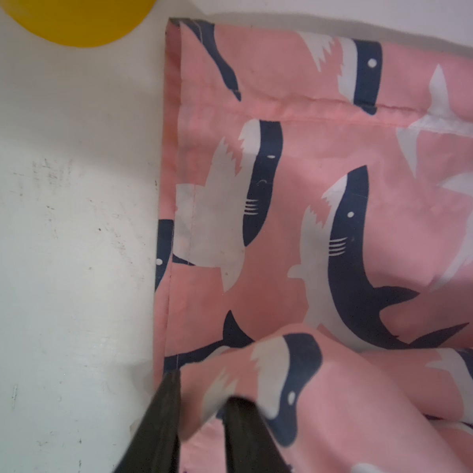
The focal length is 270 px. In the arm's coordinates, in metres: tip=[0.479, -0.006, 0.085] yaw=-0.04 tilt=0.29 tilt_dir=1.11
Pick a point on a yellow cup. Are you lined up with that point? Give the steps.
Yellow cup: pixel (75, 21)
Spot straight below the gripper: (191, 294)
Gap right in the image ≈ -0.052 m
Gap up in the image ≈ 0.132 m
Image right, in the arm's axes = (cos(yaw), sin(yaw)) = (cos(-0.04), sin(-0.04)) = (0.999, -0.040)
Image up, in the arm's axes = (-sin(yaw), cos(yaw)) = (0.040, 0.999)
Move = gap right × image right + gap up × image up = -0.052 × (0.999, -0.040) + 0.132 × (0.040, 0.999) = (-0.047, 0.134) m
New position = tip + move = (0.479, -0.006) + (-0.047, 0.134) = (0.432, 0.128) m
Length of the move = √((-0.047)² + 0.134²) = 0.142 m
Lined up (within 0.02 m)? 0.142 ≥ 0.02, so no
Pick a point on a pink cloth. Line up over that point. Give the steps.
Pink cloth: pixel (341, 246)
Spot straight below the gripper: (191, 294)
Gap right in the image ≈ 0.095 m
Gap up in the image ≈ 0.026 m
Image right, in the arm's axes = (cos(yaw), sin(yaw)) = (cos(-0.04), sin(-0.04)) = (0.999, -0.040)
Image up, in the arm's axes = (-sin(yaw), cos(yaw)) = (0.040, 0.999)
Move = gap right × image right + gap up × image up = 0.095 × (0.999, -0.040) + 0.026 × (0.040, 0.999) = (0.096, 0.022) m
New position = tip + move = (0.479, -0.006) + (0.096, 0.022) = (0.575, 0.016) m
Length of the move = √(0.096² + 0.022²) = 0.098 m
Lined up already (within 0.02 m)? 0.098 ≥ 0.02, so no
